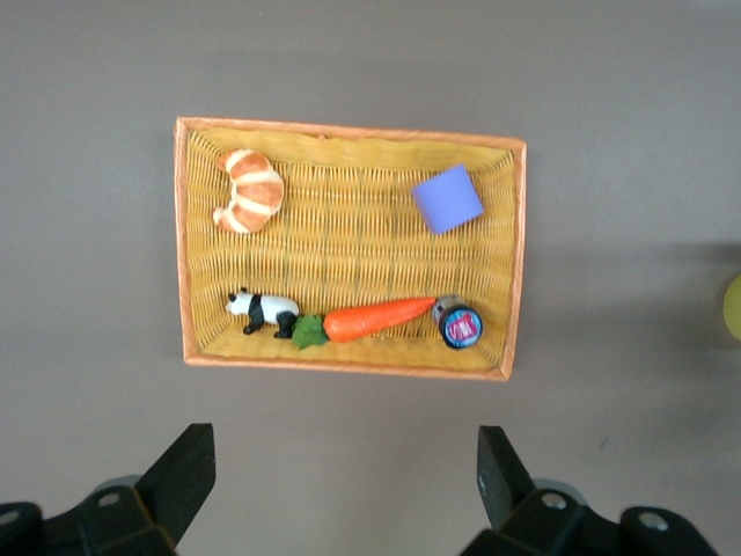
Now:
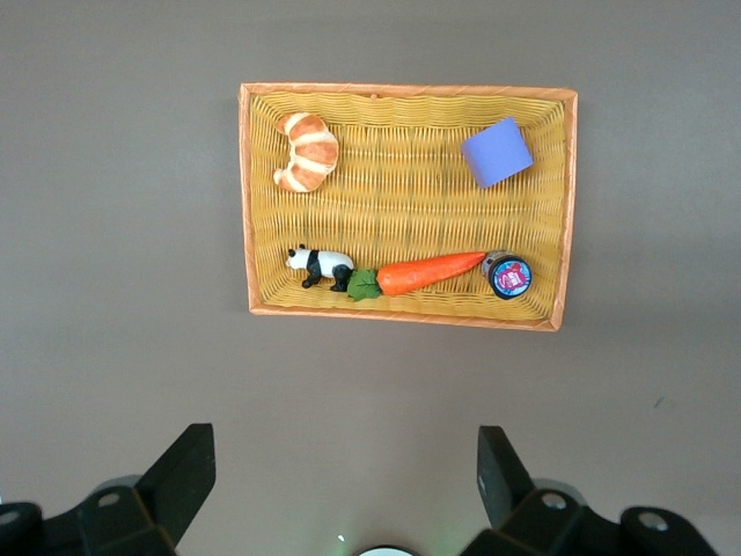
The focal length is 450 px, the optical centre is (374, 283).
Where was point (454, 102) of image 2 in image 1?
[405, 146]
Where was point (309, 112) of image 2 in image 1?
[252, 150]
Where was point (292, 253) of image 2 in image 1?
[232, 297]
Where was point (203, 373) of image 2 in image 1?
[131, 426]
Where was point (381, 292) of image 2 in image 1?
[328, 339]
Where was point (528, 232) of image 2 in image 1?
[478, 277]
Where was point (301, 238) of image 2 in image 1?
[242, 280]
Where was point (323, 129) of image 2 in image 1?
[267, 168]
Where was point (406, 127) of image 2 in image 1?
[355, 168]
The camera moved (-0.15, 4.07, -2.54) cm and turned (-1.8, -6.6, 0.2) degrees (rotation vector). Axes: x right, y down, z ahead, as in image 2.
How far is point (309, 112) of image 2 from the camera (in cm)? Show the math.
In image 1: (252, 150)
Lens distortion: small
Corrected for the turn = (252, 150) rotated by (1.8, 6.6, -0.2) degrees = (305, 138)
Parallax in y = 138 − 112 = 26 px
Pixels from centre = 138 − 283 = -145 px
Depth = (focal length × move down − pixels from centre × move ahead) / parallax = (450 × 4.07 − (-145) × (-2.54)) / 26 = (1831.5 − 368.3) / 26 = 1463.2 / 26 = 56.3 cm
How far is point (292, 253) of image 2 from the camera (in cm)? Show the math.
In image 1: (232, 297)
Lens distortion: small
Corrected for the turn = (232, 297) rotated by (1.8, 6.6, -0.2) degrees = (287, 283)
Parallax in y = 283 − 253 = 30 px
Pixels from centre = 283 − 283 = 0 px
Depth = (focal length × move down − pixels from centre × move ahead) / parallax = (450 × 4.07 − 0 × (-2.54)) / 30 = (1831.5 − 0) / 30 = 1831.5 / 30 = 61.0 cm
